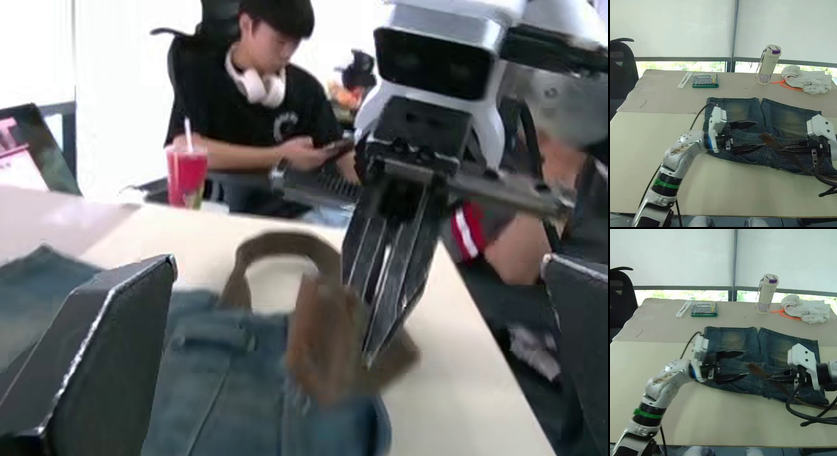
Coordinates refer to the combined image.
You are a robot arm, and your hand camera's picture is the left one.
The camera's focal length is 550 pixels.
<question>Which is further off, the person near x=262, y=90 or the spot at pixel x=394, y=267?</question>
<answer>The person near x=262, y=90 is the more distant one.</answer>
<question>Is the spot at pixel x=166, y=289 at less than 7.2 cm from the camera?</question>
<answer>nope</answer>
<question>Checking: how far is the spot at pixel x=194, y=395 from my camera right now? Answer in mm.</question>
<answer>Maybe 328 mm.</answer>
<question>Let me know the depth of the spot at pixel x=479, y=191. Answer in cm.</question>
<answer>It's 21.4 cm away.</answer>
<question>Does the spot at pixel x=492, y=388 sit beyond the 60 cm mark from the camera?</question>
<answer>nope</answer>
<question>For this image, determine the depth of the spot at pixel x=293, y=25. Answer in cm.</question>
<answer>Depth: 136.3 cm.</answer>
